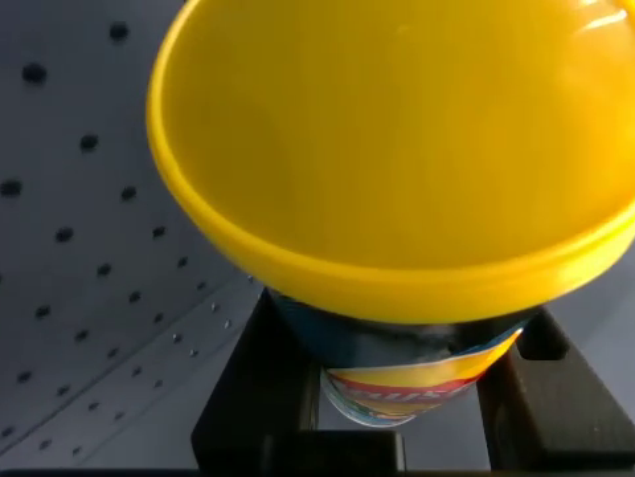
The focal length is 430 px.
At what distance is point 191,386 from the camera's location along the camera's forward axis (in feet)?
0.878

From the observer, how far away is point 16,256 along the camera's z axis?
169mm

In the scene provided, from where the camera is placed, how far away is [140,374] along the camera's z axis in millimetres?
255

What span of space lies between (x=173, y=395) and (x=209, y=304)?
0.059 m

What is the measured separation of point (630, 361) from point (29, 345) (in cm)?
30.7

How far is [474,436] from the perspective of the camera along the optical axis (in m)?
0.220

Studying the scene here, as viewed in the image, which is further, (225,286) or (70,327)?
(225,286)

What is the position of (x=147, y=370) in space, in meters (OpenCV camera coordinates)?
(-0.097, 0.076, 0.256)

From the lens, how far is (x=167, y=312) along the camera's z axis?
0.815ft

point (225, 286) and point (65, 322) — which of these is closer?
point (65, 322)

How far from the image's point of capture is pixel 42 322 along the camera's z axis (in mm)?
200

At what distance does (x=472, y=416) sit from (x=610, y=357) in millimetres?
88

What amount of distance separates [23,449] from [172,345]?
8.5cm

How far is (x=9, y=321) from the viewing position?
188 mm

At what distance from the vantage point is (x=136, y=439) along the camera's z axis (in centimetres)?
25.6

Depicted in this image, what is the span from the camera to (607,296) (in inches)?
9.85

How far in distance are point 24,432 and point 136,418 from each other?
53mm

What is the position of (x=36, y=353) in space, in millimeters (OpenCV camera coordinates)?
(-129, 53, 209)

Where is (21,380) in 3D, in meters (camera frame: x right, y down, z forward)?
(-0.138, 0.067, 0.213)

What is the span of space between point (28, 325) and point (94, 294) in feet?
0.090
